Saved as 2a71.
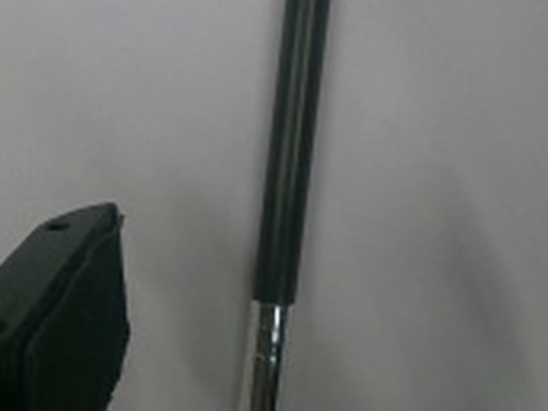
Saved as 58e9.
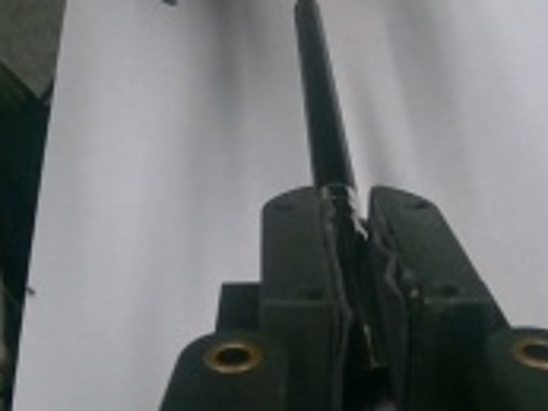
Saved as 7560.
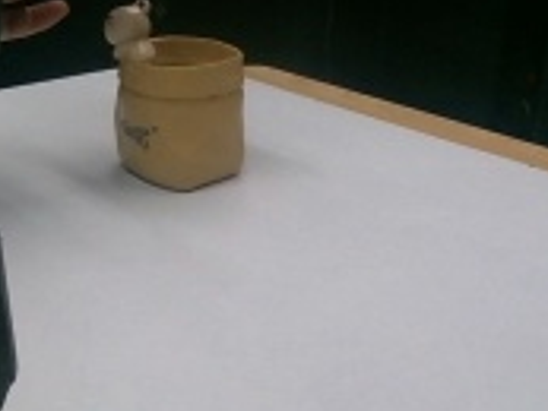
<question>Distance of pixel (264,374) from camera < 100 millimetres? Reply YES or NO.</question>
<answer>NO.</answer>
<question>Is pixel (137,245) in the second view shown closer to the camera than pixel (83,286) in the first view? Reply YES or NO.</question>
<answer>NO.</answer>
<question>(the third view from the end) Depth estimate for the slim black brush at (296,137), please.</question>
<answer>118 millimetres.</answer>
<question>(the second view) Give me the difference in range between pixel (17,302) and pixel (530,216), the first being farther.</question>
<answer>68 millimetres.</answer>
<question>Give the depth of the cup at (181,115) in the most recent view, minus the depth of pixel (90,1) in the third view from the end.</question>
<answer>278 millimetres.</answer>
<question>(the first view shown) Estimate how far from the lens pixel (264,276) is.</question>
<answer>121 millimetres.</answer>
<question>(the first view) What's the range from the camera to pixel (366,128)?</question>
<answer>119 millimetres.</answer>
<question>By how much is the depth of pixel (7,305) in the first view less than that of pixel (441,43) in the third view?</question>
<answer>1661 millimetres.</answer>
